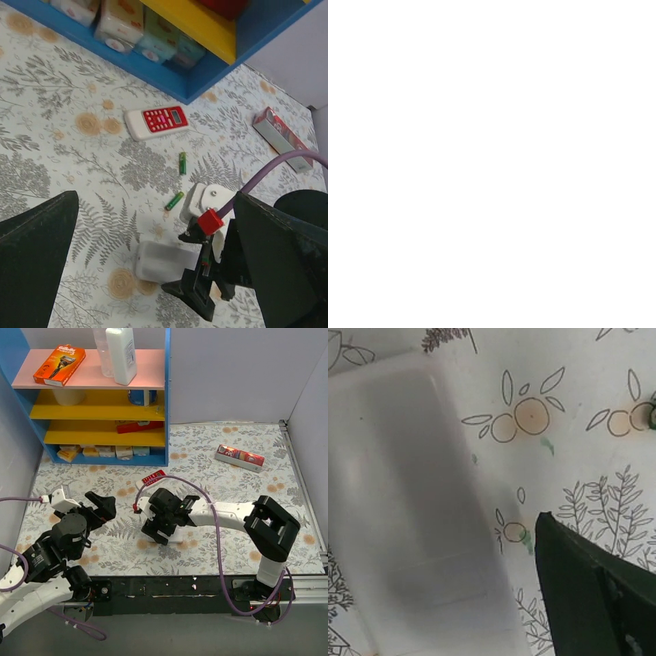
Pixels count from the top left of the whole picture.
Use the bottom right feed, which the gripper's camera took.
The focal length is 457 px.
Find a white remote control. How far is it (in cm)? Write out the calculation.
Location: (408, 557)
Opposite edges: (342, 572), (486, 514)
Span in the image = sqrt((486 - 342)^2 + (572 - 514)^2) = 155 px
True span: about 5.2 cm
Depth = focal length * true span / span in the image = 457 * 5.2 / 155 = 15.3 cm
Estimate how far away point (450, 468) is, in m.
0.141
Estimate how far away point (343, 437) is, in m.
0.136
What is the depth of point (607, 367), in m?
0.144
